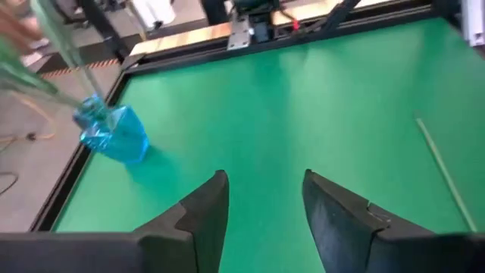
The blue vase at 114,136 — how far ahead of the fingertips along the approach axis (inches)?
Roughly 10.1 in.
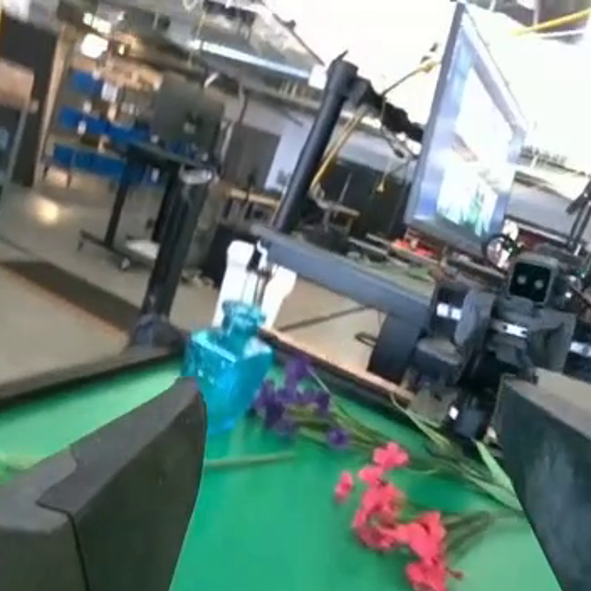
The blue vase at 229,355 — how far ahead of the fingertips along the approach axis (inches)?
Roughly 14.7 in.
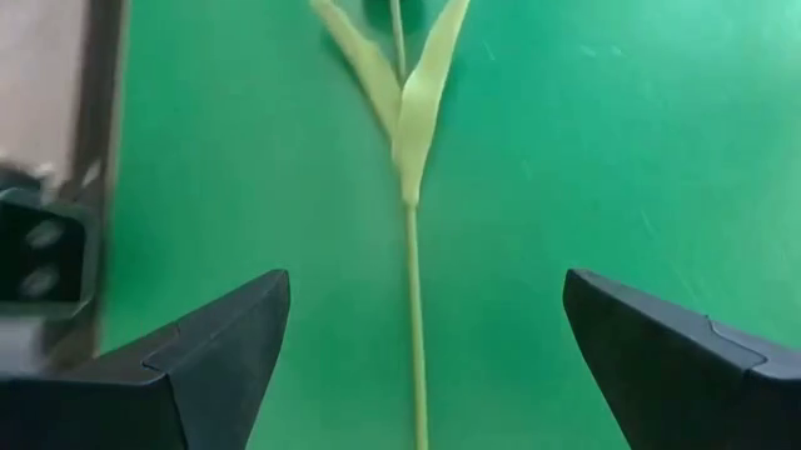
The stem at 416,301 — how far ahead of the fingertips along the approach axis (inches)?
Roughly 2.4 in.
